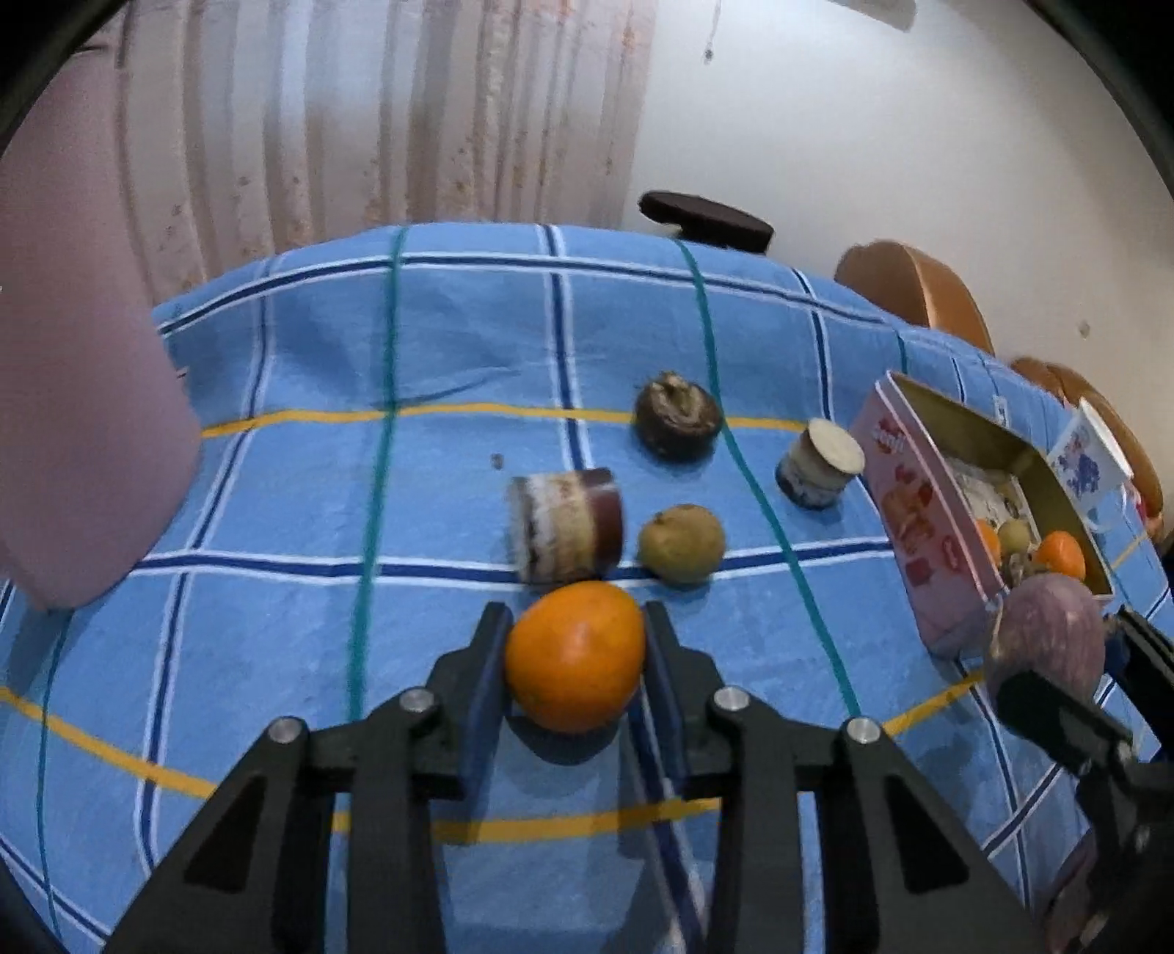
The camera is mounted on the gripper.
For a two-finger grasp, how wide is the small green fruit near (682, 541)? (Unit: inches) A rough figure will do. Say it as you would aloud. One inch.
